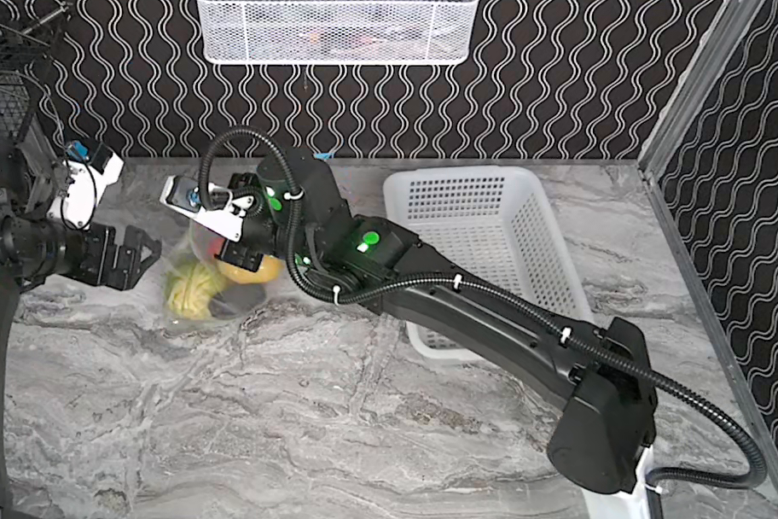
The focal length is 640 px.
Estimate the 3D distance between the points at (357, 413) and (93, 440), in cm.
37.3
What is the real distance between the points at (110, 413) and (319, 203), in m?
0.531
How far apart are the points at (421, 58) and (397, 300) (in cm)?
49.5
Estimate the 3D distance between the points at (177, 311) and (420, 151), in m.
0.583
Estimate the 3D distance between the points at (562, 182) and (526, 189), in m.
0.169
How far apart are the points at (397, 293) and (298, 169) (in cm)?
14.5
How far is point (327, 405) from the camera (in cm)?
92.8
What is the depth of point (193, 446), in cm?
89.1
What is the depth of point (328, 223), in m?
0.596
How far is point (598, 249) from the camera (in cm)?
110.0
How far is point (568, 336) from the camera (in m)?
0.502
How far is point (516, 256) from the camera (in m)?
1.081
